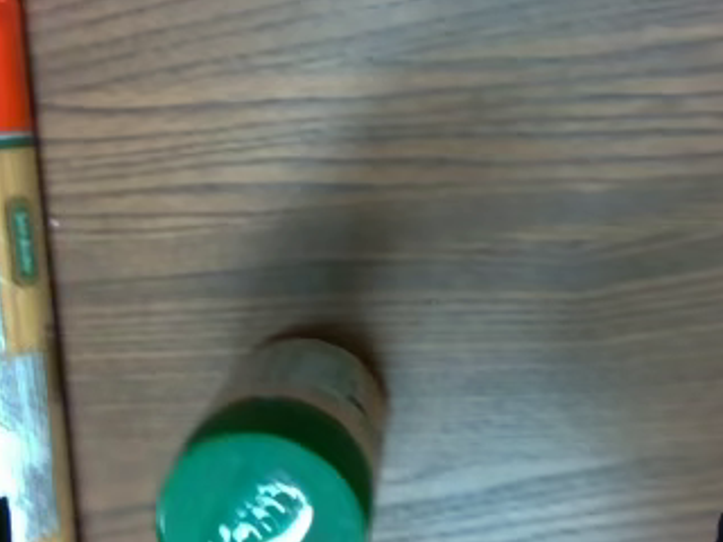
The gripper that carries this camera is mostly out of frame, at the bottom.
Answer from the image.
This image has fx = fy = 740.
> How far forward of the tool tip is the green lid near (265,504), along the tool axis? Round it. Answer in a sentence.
The axial distance from the jaws to the green lid near (265,504) is 4 in.
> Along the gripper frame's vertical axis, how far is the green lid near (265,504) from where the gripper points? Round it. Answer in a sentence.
The gripper's vertical error to the green lid near (265,504), expressed in its own frame, is 3 in down.
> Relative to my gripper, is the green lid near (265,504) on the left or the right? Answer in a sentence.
For alignment with the green lid near (265,504), the direction of travel is left.
